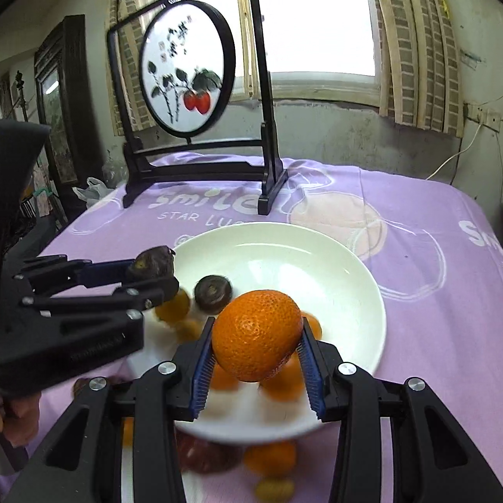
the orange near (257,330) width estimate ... 3.4 centimeters
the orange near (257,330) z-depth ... 9.1 centimeters
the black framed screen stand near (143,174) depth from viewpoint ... 51.2 centimeters
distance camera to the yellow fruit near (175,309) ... 22.2 centimeters
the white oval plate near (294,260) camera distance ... 28.6 centimeters
